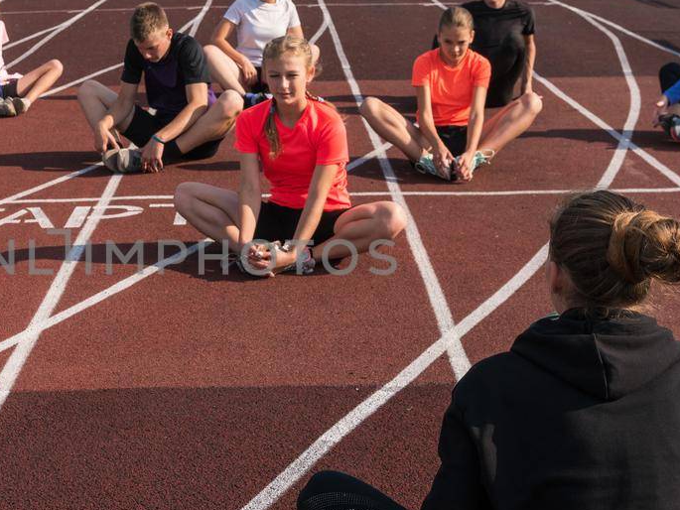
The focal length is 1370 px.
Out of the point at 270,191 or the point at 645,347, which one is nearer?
the point at 645,347

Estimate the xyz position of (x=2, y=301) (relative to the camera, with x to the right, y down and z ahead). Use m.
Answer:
(-1.84, 0.25, 7.34)

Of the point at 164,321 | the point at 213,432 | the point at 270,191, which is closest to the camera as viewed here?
the point at 213,432

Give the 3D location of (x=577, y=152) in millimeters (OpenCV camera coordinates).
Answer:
(1894, -830, 11364)

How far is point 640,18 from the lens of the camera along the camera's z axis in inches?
811

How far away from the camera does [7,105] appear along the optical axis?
12409 millimetres

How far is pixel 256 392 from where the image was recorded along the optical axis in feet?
20.0

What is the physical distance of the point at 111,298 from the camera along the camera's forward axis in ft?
24.4

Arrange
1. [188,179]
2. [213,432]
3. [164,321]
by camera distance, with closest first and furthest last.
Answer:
[213,432]
[164,321]
[188,179]

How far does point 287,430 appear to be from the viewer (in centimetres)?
569

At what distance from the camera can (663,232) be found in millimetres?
3328

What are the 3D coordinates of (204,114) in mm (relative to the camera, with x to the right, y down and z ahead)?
(-1028, -1066, 10318)

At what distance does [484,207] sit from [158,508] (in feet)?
16.4

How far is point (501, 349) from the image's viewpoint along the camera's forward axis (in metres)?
6.84

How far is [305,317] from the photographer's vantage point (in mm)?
7165

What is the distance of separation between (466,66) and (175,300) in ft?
12.3

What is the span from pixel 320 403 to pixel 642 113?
7.92 meters

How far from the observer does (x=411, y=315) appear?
7.25 meters

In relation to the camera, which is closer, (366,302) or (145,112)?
(366,302)

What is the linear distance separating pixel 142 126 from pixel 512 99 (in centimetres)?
343

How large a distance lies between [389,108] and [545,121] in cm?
279

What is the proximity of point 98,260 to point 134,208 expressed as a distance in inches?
51.3

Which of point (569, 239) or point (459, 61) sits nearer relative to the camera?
point (569, 239)
